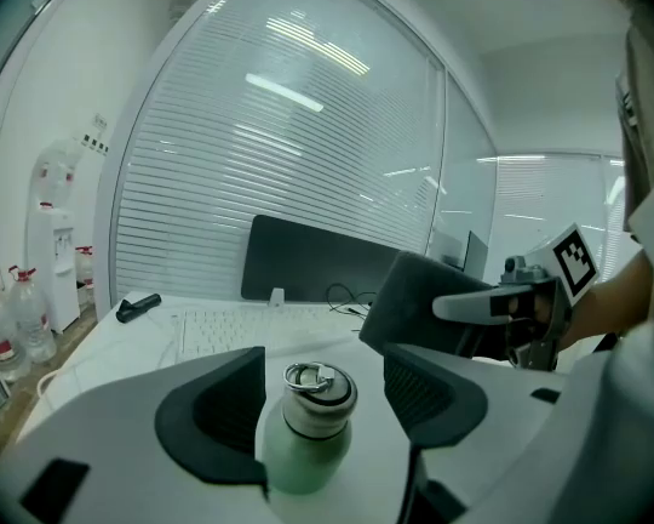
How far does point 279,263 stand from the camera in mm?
514

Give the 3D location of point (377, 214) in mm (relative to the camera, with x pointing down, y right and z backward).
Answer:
(-193, 202, -707)

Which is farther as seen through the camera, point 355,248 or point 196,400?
point 355,248

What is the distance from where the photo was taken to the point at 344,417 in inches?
3.97

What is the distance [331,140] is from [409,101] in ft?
1.869

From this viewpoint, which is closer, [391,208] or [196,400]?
[196,400]

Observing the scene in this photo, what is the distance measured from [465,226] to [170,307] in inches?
64.98

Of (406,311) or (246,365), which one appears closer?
(246,365)

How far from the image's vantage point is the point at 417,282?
189 millimetres

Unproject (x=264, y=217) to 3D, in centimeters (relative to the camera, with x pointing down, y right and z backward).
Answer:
(-11.7, -16.5, -46.2)

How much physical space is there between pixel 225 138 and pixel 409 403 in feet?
1.983

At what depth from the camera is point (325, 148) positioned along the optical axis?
0.548m

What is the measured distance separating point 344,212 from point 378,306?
1.579 ft

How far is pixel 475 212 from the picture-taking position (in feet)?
3.972

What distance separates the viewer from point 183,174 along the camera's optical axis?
37.2cm

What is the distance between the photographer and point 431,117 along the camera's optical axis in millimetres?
781

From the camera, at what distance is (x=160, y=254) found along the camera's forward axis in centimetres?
38.1
